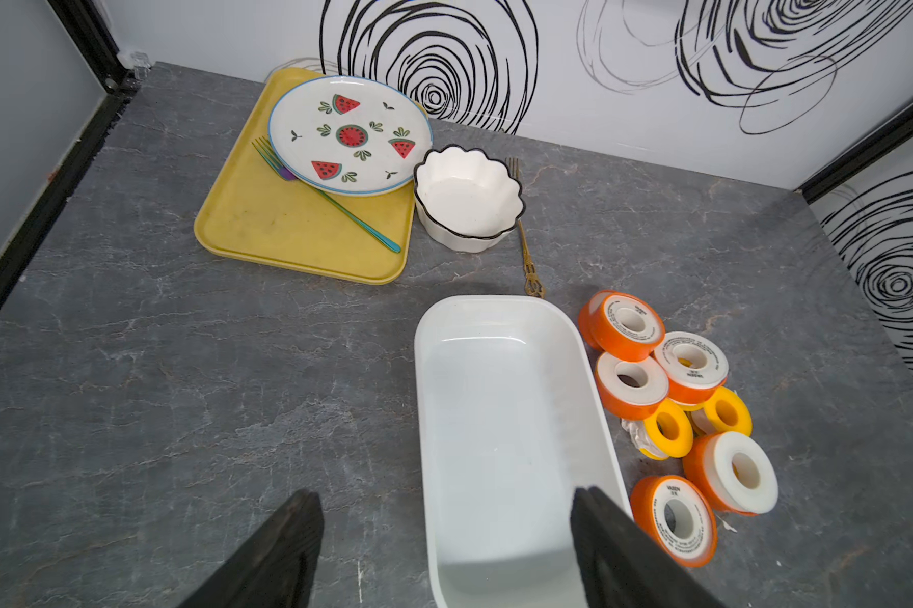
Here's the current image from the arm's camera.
Dragging the yellow tray seen at (255, 223) to the left in the image: away from the centre or toward the centre?
away from the centre

If you kept only the pixel columns with index above width / 2, would the sealing tape still be visible?
yes

Does dragging the yellow tray seen at (255, 223) leftward take it away from the middle of the image?
yes

